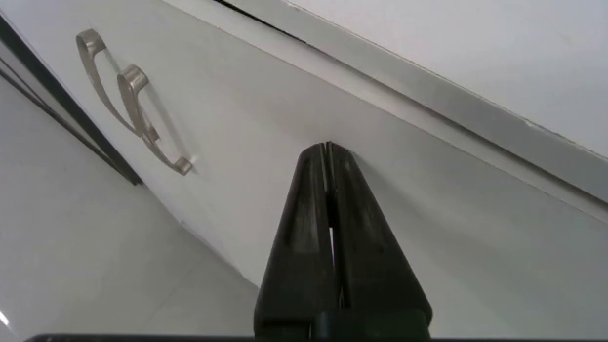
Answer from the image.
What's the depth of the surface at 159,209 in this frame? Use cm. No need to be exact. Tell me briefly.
The surface at 159,209 is at a depth of 94 centimetres.
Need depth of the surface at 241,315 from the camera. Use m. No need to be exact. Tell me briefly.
From where the picture was taken, the surface at 241,315 is about 0.79 metres away.
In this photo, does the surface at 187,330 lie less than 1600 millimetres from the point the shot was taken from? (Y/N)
Y
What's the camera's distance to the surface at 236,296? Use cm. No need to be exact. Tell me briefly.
The distance between the lens and the surface at 236,296 is 81 centimetres.
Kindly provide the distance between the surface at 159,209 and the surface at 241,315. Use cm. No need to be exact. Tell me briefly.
A string stretched from the surface at 159,209 to the surface at 241,315 would measure 39 centimetres.
